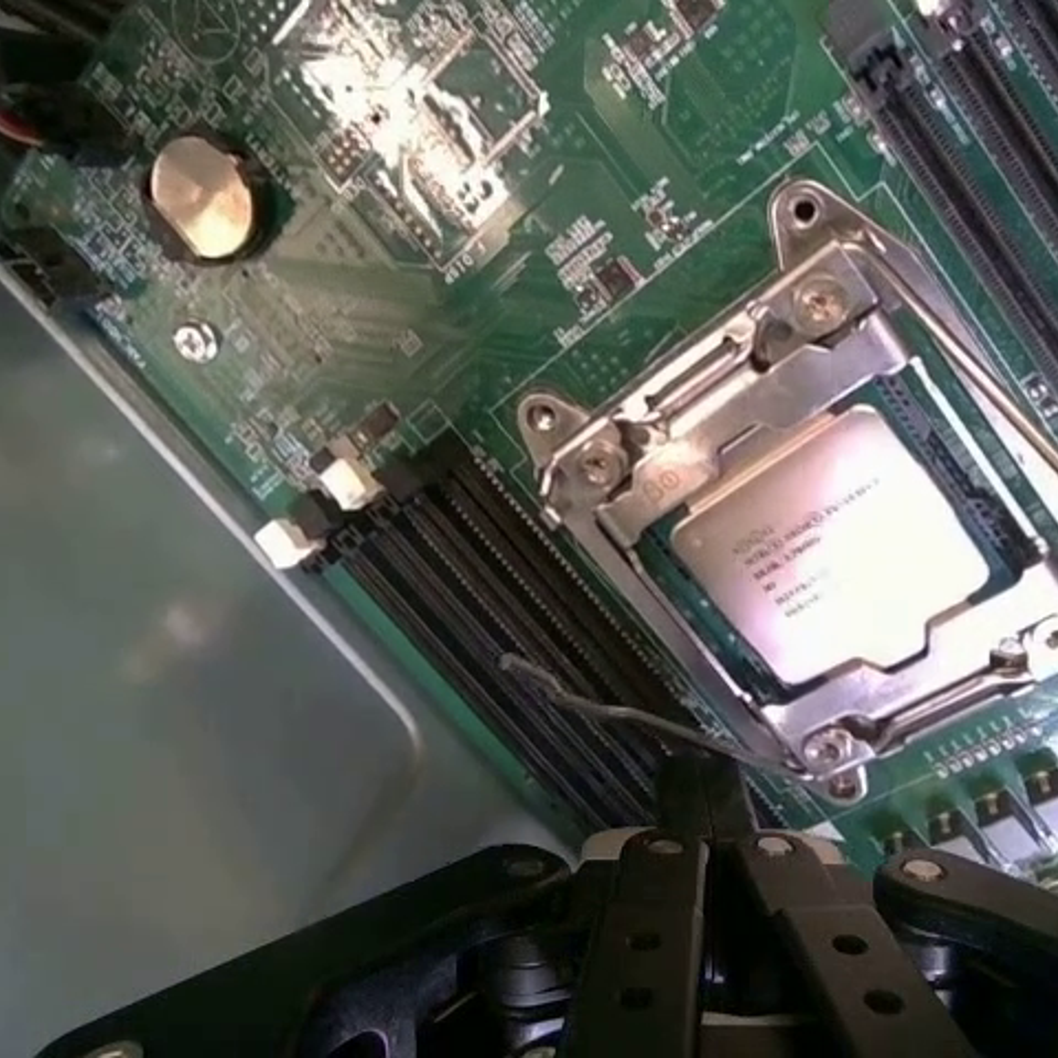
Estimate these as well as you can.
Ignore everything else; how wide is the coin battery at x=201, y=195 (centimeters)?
I'd put it at 2.0 cm.
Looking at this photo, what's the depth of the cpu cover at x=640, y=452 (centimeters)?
Depth: 14.9 cm.
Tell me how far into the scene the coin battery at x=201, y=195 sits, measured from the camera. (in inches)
Roughly 5.8 in from the viewpoint.
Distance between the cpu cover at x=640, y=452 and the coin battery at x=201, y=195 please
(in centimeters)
roughly 8.7 cm
